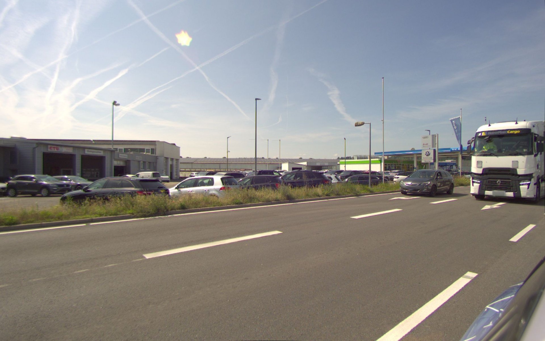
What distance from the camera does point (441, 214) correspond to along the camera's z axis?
927 cm

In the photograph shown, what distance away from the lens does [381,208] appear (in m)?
10.3

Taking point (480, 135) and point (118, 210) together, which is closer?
point (118, 210)

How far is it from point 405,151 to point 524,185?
1944 inches

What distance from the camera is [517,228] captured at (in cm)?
727

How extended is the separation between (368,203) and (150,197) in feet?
27.9

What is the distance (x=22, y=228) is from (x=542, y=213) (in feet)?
50.6

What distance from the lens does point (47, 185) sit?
19737 mm

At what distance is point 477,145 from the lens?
14.5m

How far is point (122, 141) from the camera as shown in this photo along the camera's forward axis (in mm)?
54674

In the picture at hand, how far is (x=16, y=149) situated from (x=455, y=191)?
35.7 metres

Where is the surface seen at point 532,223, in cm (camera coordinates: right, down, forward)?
(748, 152, 800)

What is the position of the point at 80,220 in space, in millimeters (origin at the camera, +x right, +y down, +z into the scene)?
(-4699, 1271, 7020)

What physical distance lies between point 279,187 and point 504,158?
10837 mm

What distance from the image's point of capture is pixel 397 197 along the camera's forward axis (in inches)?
566

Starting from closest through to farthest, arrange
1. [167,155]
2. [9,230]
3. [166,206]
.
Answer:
[9,230] → [166,206] → [167,155]

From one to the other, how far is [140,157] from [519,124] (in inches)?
1798

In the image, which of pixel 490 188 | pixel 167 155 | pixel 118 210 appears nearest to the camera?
pixel 118 210

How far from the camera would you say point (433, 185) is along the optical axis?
15.2 meters

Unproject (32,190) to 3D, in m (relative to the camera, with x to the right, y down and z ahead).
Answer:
(-16.43, 1.54, 19.61)

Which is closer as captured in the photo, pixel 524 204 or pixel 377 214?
pixel 377 214

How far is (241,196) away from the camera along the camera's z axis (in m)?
10.8

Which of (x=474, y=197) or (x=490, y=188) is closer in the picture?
(x=490, y=188)
